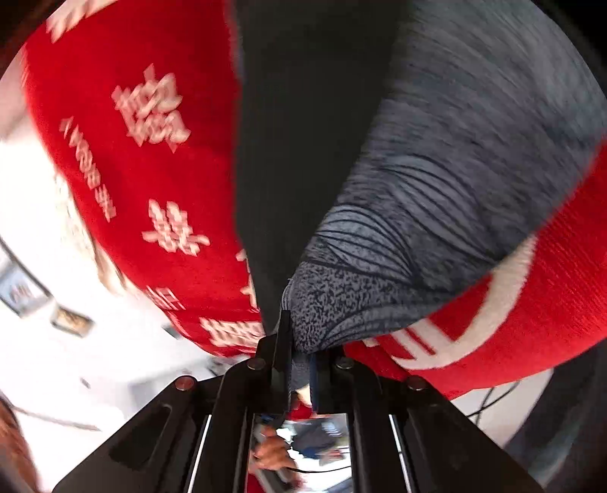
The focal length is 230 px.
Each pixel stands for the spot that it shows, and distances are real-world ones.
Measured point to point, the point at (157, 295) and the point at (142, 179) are 0.564 meters apart.
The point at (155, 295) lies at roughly 0.826 meters from the camera.
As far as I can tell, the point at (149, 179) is 0.424 meters from the camera.
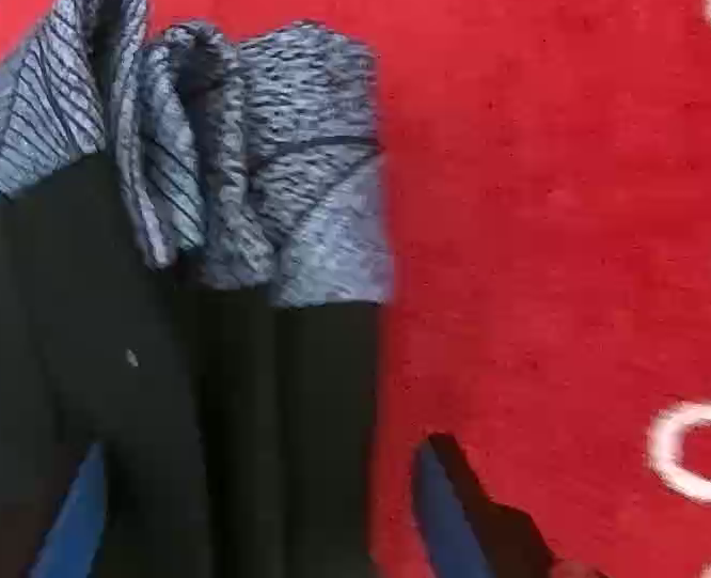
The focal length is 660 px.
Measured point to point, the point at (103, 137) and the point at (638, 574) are 0.131 meters apart.
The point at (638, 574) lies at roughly 0.120 meters from the camera.
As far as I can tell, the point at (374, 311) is 0.114 meters from the camera.
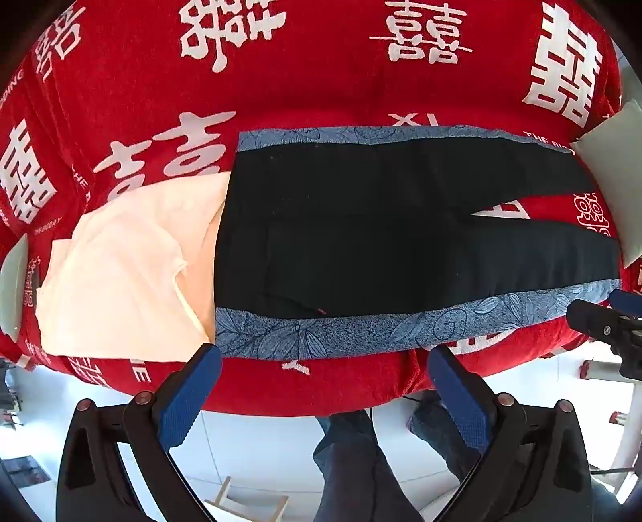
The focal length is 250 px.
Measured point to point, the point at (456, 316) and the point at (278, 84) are 0.452 meters apart.
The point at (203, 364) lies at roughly 0.094 meters from the camera.
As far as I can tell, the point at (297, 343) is 0.267 meters from the camera.
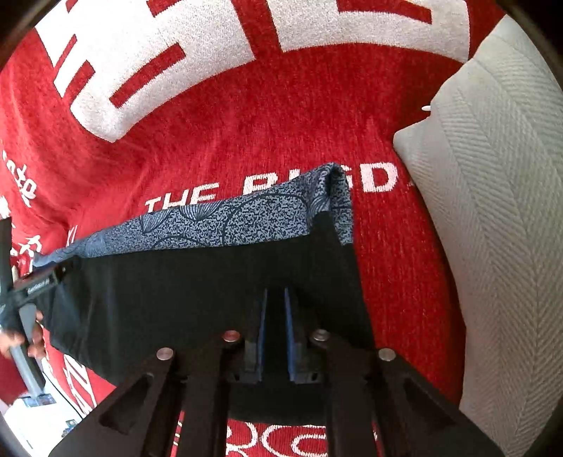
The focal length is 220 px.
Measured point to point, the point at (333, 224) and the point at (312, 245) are 0.016 meters apart.
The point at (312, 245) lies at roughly 0.121 meters from the camera.
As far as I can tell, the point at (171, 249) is 0.157 meters from the camera.
